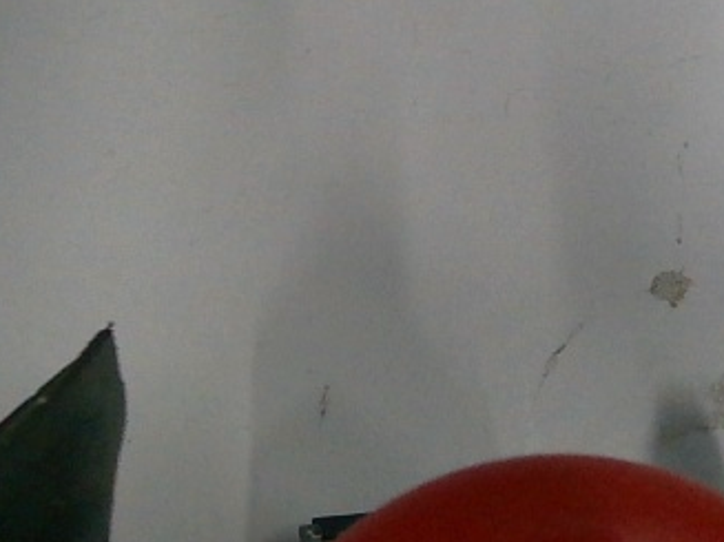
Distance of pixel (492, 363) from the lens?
~11.8 centimetres

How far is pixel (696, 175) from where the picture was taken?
~12.6 centimetres

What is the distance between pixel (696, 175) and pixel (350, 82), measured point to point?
~5.1 centimetres

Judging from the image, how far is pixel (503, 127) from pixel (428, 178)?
~1.4 centimetres

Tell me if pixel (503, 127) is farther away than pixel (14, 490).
yes

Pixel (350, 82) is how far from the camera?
~12.8 centimetres

